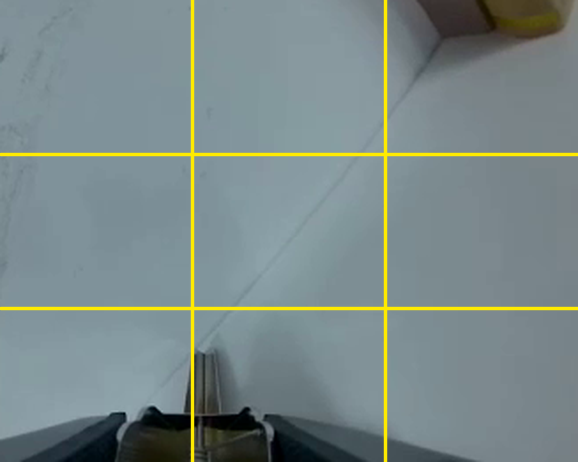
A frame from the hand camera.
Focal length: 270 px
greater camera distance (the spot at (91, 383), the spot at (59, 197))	The spot at (91, 383)
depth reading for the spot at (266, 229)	0.16 metres
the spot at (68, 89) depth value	0.09 metres
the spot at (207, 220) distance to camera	0.14 metres
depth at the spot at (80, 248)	0.12 metres
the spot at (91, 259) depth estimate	0.12 metres
